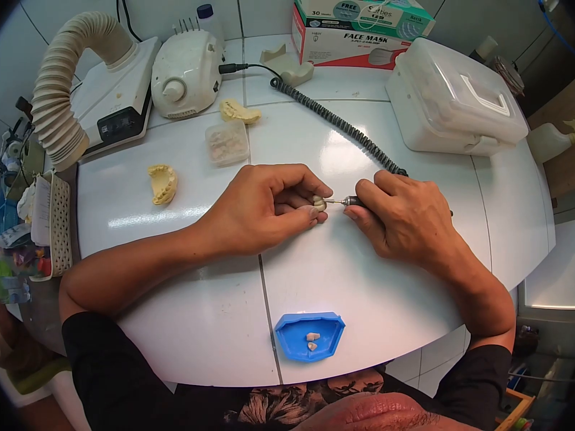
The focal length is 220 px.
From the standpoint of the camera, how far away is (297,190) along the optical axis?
0.831 ft

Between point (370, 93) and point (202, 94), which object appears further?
point (370, 93)

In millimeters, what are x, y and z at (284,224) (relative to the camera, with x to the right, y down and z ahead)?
(-2, 9, 213)

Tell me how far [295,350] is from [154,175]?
29.5 centimetres

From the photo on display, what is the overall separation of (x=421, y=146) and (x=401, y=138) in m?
0.036

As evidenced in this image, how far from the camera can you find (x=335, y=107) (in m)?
0.304

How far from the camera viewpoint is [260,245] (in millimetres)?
208

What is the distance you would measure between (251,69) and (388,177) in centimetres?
28.1

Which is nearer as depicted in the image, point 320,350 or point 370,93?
point 320,350

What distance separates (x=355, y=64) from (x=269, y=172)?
279 mm

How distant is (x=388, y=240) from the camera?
0.733 feet

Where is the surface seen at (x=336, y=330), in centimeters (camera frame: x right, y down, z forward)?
(6.1, 14.5, 24.6)

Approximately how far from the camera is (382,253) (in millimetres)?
237

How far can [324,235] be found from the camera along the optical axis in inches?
10.59

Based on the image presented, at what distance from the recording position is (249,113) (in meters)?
0.274

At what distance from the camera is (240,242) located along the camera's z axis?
0.199m

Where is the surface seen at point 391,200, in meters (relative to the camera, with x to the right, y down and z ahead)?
(0.109, -0.015, 0.213)

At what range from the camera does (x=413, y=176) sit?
302 mm

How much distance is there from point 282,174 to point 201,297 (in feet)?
0.602

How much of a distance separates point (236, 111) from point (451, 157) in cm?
36.9
